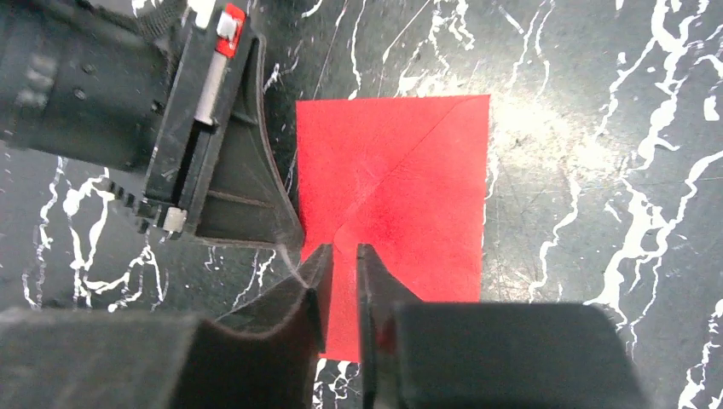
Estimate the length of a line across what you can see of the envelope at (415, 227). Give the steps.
Real size ≈ 10.5 cm
Opposite edges: (305, 231), (482, 226)
Size in the image = √((482 − 305)² + (231 − 226)²) = 177 px
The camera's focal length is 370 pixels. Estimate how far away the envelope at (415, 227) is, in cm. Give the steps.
Depth = focal length × real size ÷ size in the image = 370 × 10.5 ÷ 177 = 21.9 cm
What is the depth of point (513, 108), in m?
0.195
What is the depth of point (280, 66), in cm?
21.8
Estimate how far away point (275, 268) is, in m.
0.243
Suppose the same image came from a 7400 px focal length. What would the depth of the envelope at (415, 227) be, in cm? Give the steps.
Depth = focal length × real size ÷ size in the image = 7400 × 10.5 ÷ 177 = 439.0 cm
